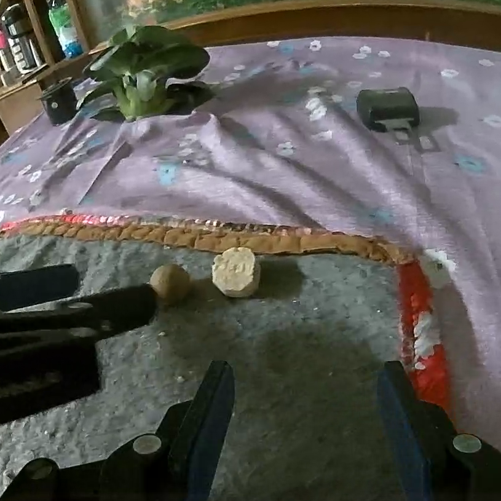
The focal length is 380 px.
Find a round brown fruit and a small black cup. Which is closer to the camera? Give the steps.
Round brown fruit: pixel (169, 282), depth ≈ 18.9 cm
Small black cup: pixel (58, 102), depth ≈ 46.3 cm
Comparison: 18.9 < 46.3
Closer: round brown fruit
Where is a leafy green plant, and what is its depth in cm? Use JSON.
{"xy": [142, 75], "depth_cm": 33.0}
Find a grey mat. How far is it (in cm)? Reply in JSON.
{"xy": [296, 331], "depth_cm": 17.9}
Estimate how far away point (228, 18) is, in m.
1.041
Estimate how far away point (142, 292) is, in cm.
15.4
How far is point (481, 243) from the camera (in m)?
0.206
